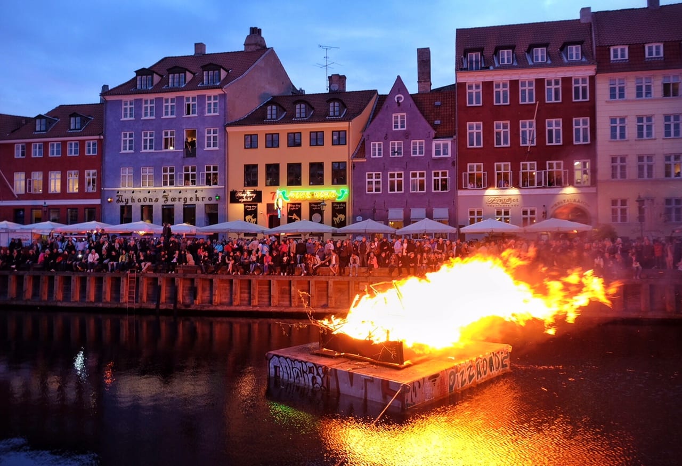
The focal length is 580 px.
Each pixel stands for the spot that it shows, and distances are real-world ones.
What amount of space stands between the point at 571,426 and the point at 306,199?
42.1 m

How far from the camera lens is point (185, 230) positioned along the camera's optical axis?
4359 cm

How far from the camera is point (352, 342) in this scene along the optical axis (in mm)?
18578

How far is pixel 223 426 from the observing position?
15.9 metres

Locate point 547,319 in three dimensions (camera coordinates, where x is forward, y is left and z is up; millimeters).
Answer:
(31484, -11277, -4688)

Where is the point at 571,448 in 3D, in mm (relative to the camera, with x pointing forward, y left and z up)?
(14273, -5705, -5323)

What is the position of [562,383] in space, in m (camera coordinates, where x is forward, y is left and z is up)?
(19.52, -7.49, -5.07)

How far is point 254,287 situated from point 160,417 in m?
18.0

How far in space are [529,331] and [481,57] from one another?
32.1 meters

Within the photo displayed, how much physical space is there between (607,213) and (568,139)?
7.33 meters

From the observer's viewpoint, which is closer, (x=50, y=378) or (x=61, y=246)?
(x=50, y=378)

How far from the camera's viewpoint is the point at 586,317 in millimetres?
30703

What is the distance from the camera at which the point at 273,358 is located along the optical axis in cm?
1966

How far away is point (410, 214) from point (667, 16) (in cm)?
2911

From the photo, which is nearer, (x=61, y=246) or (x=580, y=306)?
(x=580, y=306)

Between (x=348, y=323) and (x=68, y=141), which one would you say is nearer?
(x=348, y=323)

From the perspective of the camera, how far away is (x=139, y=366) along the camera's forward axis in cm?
2288

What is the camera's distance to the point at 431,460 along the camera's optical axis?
44.7ft

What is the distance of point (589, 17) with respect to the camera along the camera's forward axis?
53.6 m

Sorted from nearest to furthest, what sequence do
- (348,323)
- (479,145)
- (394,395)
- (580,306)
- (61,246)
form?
(394,395), (348,323), (580,306), (61,246), (479,145)

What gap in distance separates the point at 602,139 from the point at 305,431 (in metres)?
44.5

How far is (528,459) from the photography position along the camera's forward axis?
13.6m

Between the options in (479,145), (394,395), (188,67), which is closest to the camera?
(394,395)
